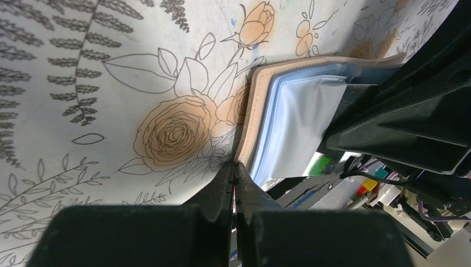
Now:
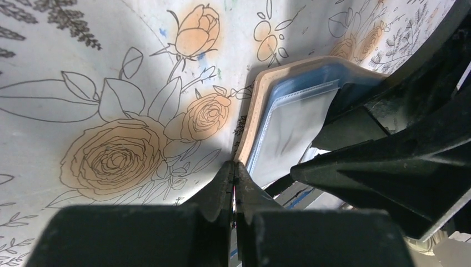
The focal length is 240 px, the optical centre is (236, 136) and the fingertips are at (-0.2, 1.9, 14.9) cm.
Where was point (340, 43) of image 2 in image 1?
[360, 46]
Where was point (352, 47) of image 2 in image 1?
[369, 50]
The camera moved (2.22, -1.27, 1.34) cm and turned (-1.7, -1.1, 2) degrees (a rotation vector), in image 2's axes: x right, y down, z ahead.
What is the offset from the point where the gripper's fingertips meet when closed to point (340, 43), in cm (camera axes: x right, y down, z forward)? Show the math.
In image 1: (360, 46)
Lens distortion: small
Without the rotation = (360, 46) rotated by (1.7, 1.1, -2) degrees = (364, 32)
Shift in x = 364 - 340 = 24 px
Pixels from centre = 364 - 236 = 128 px
Depth = (focal length · move right - pixels from centre · move ahead) / shift = (240 · 2.22 - 128 · 1.34) / 24 = (532.8 - 171.52) / 24 = 361.28 / 24 = 15.1 cm
Right of the camera = (x - centre x) · depth / focal length = (340 - 236) · 15.1 / 240 = 6.5 cm
Down from the camera = (y - centre y) · depth / focal length = (43 - 136) · 15.1 / 240 = -5.9 cm
Offset = (right, down, depth) - fingertips = (6.5, -5.9, 15.1) - (-0.2, 1.9, 14.9) = (6.7, -7.8, 0.2) cm
Would the fingertips close on that exact spot? no
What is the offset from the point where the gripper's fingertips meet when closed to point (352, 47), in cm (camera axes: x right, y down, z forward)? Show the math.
In image 1: (369, 50)
Lens distortion: small
Without the rotation = (369, 50) rotated by (1.7, 1.1, -2) degrees = (373, 36)
Shift in x = 373 - 352 = 21 px
Pixels from centre = 373 - 236 = 137 px
Depth = (focal length · move right - pixels from centre · move ahead) / shift = (240 · 2.22 - 137 · 1.34) / 21 = (532.8 - 183.58) / 21 = 349.22 / 21 = 16.6 cm
Right of the camera = (x - centre x) · depth / focal length = (352 - 236) · 16.6 / 240 = 8.0 cm
Down from the camera = (y - centre y) · depth / focal length = (47 - 136) · 16.6 / 240 = -6.2 cm
Offset = (right, down, depth) - fingertips = (8.0, -6.2, 16.6) - (-0.2, 1.9, 14.9) = (8.2, -8.1, 1.7) cm
Would the fingertips close on that exact spot? no
